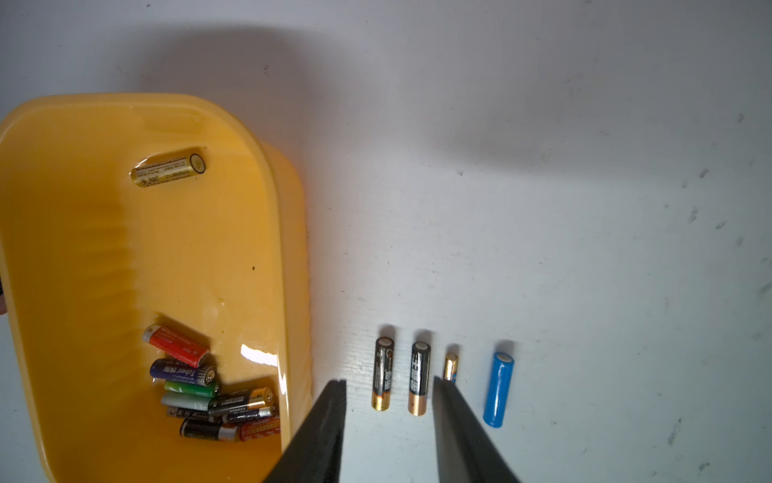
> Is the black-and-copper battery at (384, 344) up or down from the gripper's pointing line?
Down
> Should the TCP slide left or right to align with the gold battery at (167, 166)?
Left
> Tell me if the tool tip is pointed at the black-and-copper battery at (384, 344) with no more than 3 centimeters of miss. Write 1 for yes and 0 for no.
0
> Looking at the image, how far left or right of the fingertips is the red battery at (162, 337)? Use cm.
17.1 centimeters to the left
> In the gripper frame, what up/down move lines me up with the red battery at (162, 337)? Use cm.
6.7 centimeters down
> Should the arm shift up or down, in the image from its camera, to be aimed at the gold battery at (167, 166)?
Up
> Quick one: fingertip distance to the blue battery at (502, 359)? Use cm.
Approximately 12.8 centimeters
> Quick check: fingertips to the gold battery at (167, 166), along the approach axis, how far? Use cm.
Approximately 12.3 centimeters
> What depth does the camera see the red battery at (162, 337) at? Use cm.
Approximately 20.7 centimeters
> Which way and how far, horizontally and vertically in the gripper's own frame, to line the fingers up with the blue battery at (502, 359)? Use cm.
8.2 centimeters to the right, 6.7 centimeters down
